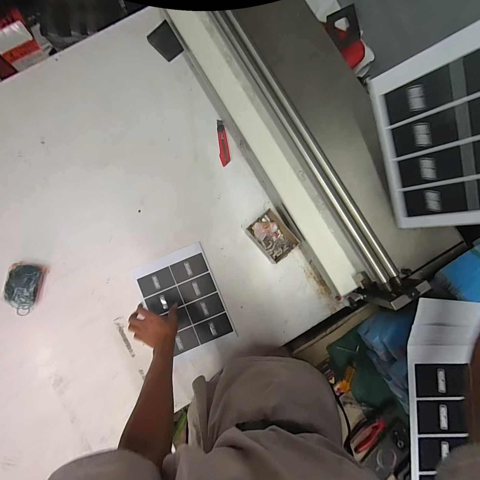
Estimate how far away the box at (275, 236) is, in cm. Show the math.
Endpoints: (256, 219), (287, 256)
True span ≈ 14.8 cm
Span in pixels = √((287 - 256)² + (256 - 219)²) = 48 px
Focal length ≈ 230 px
Distance = focal length × true span / span in pixels = 230 × 14.8 / 48 = 70.9 cm
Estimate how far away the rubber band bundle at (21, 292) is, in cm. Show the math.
Endpoints: (33, 263), (18, 314)
True span ≈ 16.4 cm
Span in pixels = √((33 - 18)² + (314 - 263)²) = 53 px
Distance = focal length × true span / span in pixels = 230 × 16.4 / 53 = 71.2 cm
